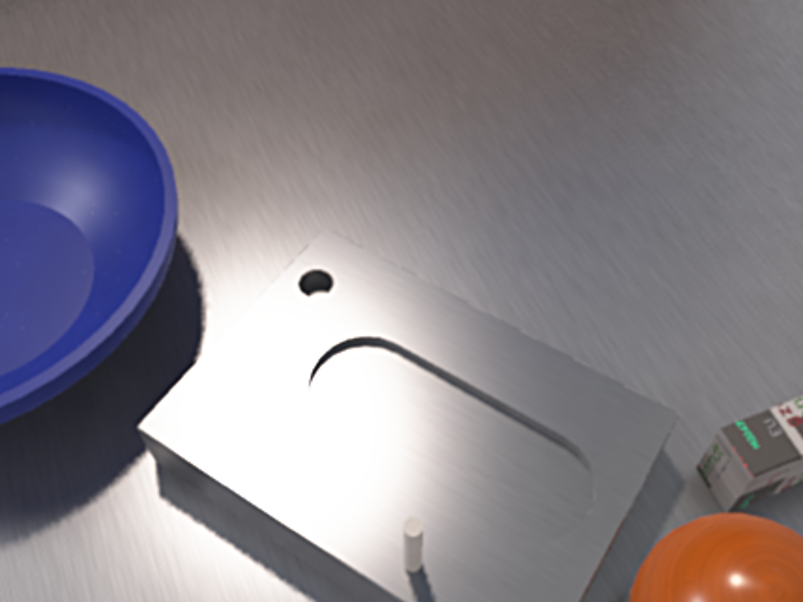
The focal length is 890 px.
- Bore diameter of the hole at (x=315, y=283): 0.6 inches
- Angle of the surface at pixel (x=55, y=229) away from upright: 90 deg
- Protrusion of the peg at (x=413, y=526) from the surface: 1.2 inches
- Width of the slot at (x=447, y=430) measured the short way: 1.6 inches
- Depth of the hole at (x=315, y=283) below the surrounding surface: 0.4 inches
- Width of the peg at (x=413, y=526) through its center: 0.2 inches
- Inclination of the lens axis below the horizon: 55 deg
